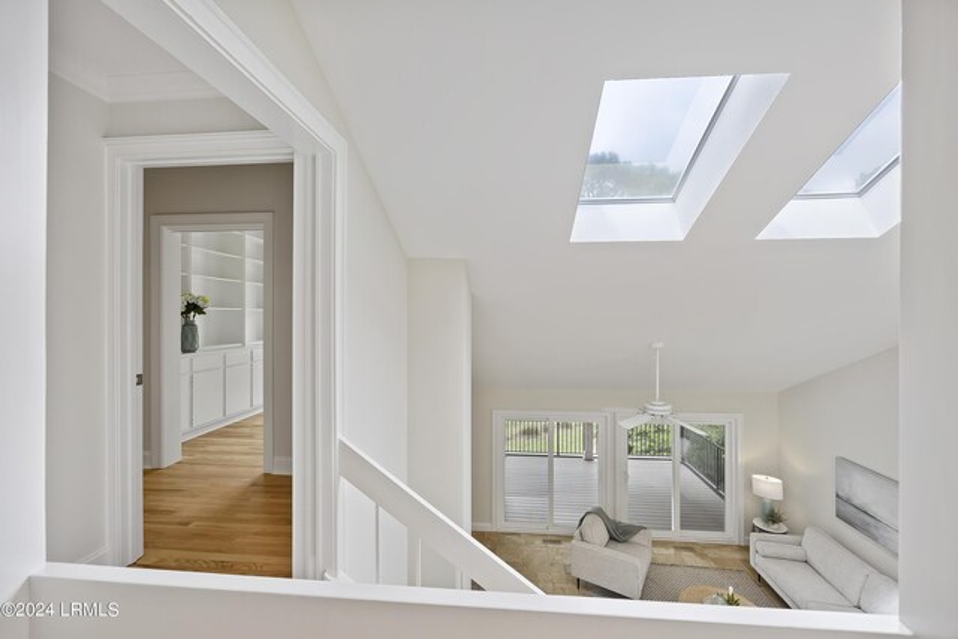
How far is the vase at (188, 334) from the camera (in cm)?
427.3
